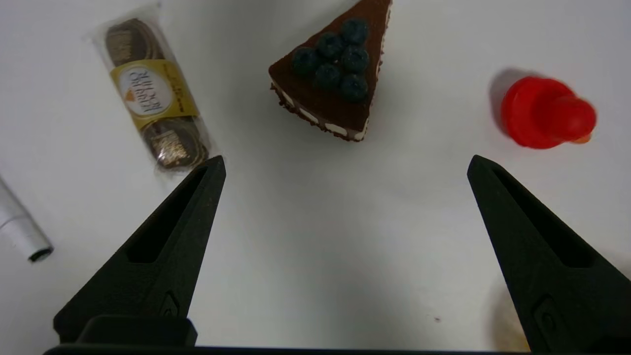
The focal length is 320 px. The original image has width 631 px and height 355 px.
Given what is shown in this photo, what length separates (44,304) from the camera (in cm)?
27.6

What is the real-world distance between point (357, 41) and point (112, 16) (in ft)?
0.65

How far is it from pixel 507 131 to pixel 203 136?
0.22 metres

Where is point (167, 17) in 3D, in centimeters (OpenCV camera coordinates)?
(-11.7, -12.6, 24.6)

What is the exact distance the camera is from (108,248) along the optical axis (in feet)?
0.86

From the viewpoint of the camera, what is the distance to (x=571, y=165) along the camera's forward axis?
0.729 ft

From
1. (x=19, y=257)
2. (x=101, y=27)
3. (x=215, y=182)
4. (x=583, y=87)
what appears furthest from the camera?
(x=19, y=257)

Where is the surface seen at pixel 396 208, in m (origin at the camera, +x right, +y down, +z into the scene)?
(0.058, 0.022, 0.237)

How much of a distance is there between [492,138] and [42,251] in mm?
373

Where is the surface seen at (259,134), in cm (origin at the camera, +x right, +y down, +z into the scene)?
(-4.5, -3.4, 24.4)

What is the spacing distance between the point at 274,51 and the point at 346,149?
0.09 metres

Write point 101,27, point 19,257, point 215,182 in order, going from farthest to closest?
1. point 19,257
2. point 101,27
3. point 215,182

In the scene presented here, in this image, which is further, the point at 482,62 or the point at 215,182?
the point at 482,62

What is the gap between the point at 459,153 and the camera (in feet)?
0.76

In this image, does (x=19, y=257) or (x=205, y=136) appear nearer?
(x=205, y=136)

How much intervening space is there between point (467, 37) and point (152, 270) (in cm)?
24.4

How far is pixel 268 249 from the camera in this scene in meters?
0.25

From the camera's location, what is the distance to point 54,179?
262 mm

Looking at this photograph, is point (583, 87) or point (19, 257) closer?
point (583, 87)

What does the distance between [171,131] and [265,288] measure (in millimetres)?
137

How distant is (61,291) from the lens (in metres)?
0.27

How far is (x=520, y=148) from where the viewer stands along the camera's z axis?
22.5cm

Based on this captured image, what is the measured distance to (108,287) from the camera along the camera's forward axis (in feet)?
0.22
